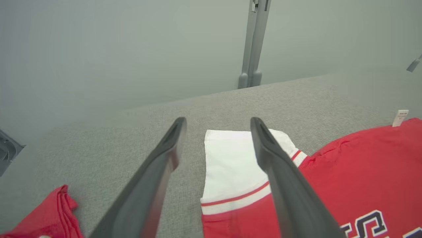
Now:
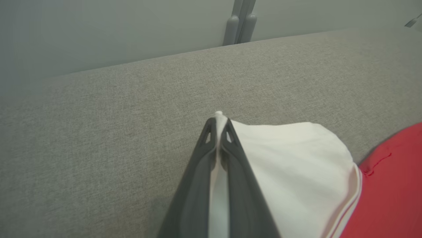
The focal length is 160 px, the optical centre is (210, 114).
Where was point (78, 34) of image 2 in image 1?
[140, 91]
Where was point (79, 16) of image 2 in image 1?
[143, 81]
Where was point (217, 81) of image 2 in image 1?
[222, 108]
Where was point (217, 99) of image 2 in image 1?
[221, 117]
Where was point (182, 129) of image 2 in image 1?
[200, 131]
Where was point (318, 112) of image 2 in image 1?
[288, 122]
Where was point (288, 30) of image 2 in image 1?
[291, 79]
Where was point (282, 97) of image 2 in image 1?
[263, 115]
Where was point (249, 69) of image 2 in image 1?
[243, 101]
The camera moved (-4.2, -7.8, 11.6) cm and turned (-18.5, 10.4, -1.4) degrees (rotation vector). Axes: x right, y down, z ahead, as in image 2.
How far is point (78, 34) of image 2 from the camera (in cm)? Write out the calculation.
In image 1: (140, 91)
Lens distortion: too large to triangulate
Depth ≈ 37.2 cm
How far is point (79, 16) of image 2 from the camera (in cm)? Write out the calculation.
In image 1: (143, 81)
Lens distortion: too large to triangulate
Depth ≈ 34.5 cm
